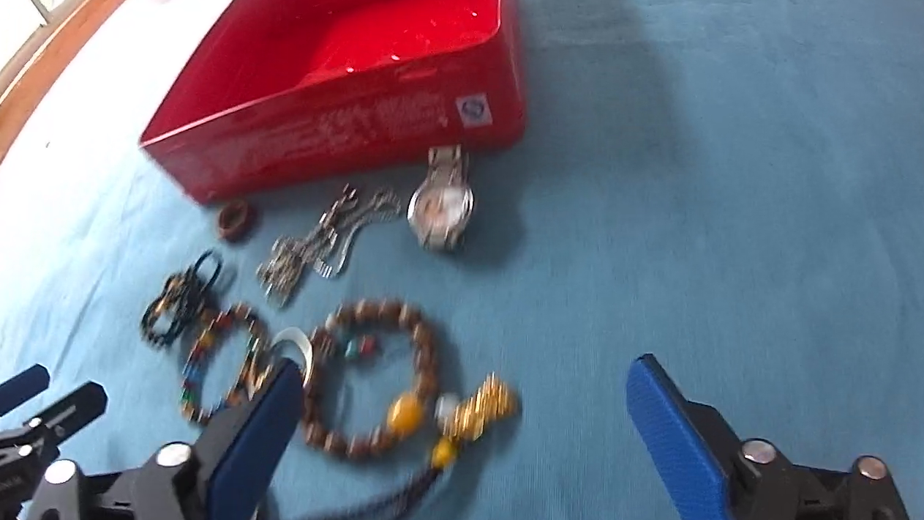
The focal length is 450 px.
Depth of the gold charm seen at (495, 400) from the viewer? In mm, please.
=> 172 mm
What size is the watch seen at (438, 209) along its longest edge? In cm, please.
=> 5.1 cm
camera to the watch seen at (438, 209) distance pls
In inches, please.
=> 8.3 in
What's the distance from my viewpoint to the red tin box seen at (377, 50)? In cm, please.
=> 33.4 cm
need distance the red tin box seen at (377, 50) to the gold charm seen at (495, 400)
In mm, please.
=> 281 mm
